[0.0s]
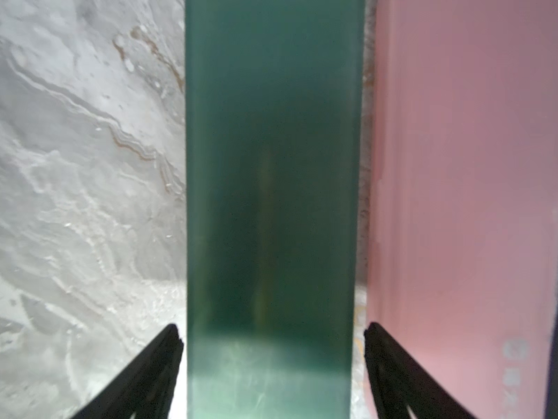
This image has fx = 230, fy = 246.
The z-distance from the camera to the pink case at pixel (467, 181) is 113 millimeters.
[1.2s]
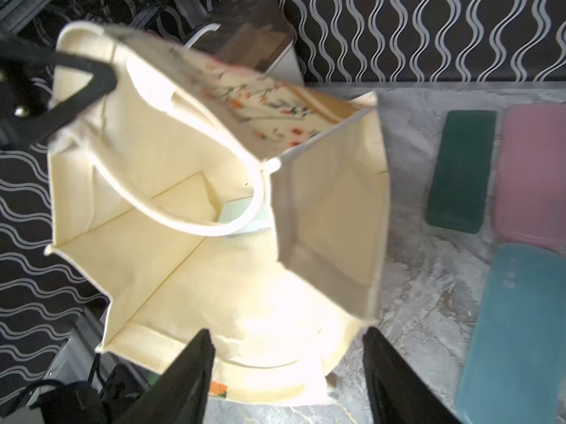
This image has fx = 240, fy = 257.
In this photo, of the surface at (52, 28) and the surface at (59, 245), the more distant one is the surface at (52, 28).
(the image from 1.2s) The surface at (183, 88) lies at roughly 173 millimeters from the camera.
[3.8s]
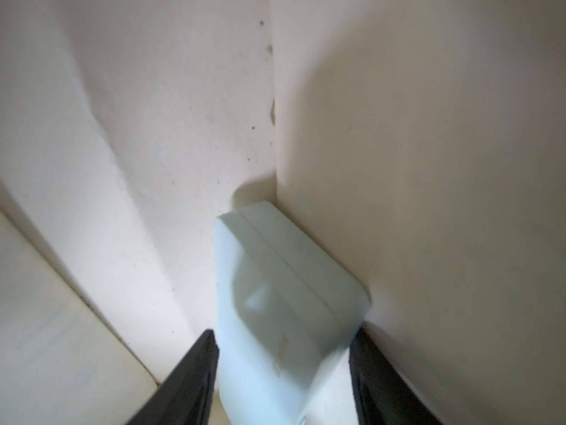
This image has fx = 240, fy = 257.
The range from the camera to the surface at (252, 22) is 69 millimeters.
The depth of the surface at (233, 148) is 90 millimeters.
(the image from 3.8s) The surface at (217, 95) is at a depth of 82 millimeters.
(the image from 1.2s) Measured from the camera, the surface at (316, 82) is 636 millimeters away.
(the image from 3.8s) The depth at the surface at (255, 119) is 83 millimeters.
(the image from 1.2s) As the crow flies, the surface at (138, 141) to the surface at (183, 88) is 123 millimeters.
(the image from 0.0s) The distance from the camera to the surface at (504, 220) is 114 millimeters.
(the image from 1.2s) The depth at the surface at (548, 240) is 297 millimeters.
